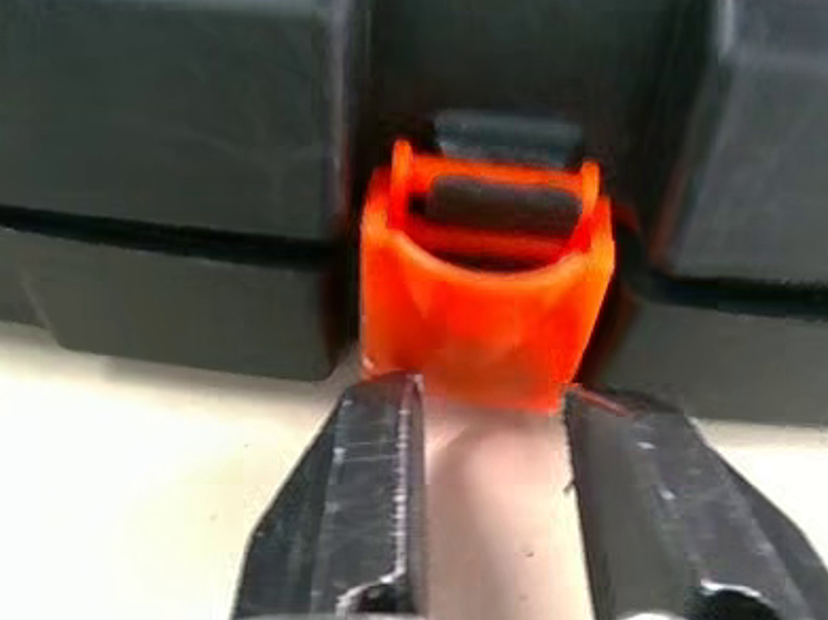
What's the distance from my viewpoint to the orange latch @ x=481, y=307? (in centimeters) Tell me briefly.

From the lens, the orange latch @ x=481, y=307 is about 8.8cm away.

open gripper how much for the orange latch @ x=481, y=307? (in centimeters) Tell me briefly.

The real-world width of the orange latch @ x=481, y=307 is close to 2.6cm.

